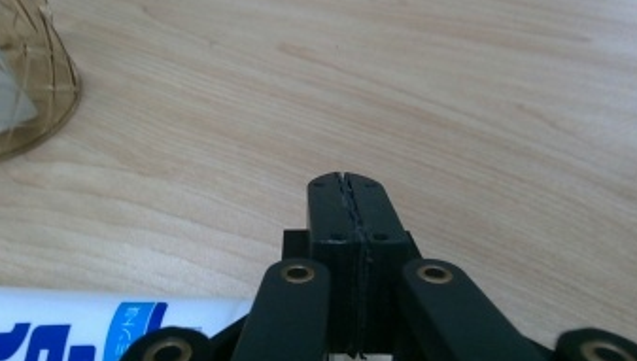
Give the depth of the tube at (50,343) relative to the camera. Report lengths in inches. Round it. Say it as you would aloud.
four inches
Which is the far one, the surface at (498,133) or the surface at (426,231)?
the surface at (498,133)
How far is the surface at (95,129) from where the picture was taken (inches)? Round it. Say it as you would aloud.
seven inches
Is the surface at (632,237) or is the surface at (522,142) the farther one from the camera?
the surface at (522,142)
